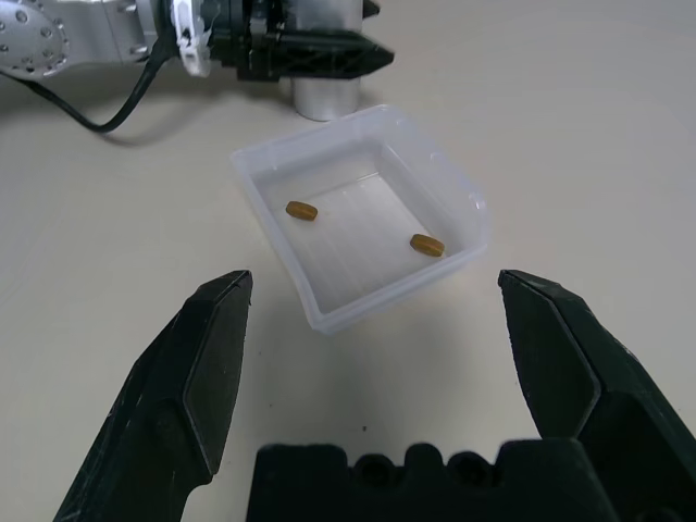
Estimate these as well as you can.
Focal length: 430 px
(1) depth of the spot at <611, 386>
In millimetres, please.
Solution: 75
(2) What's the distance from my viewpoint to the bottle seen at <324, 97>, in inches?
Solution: 11.5
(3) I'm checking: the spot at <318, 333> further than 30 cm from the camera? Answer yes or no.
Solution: no
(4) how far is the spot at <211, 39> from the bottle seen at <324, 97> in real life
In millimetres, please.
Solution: 80
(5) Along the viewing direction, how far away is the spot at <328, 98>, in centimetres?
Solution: 29.2
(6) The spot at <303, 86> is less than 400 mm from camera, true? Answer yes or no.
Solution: yes
